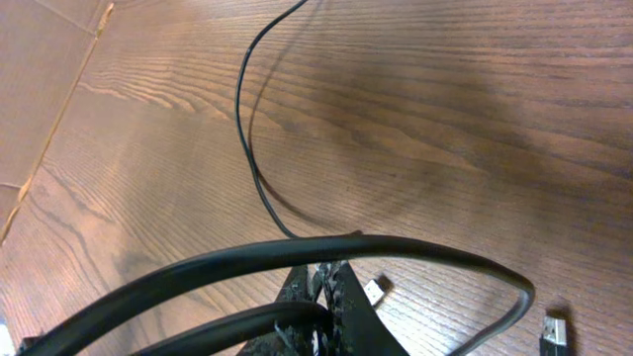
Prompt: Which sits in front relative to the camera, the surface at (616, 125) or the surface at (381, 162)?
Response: surface at (616, 125)

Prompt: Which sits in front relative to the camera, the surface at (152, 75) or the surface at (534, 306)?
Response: surface at (534, 306)

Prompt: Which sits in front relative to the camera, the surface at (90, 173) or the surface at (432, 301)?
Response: surface at (432, 301)

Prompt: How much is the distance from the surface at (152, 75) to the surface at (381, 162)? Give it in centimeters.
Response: 44.0

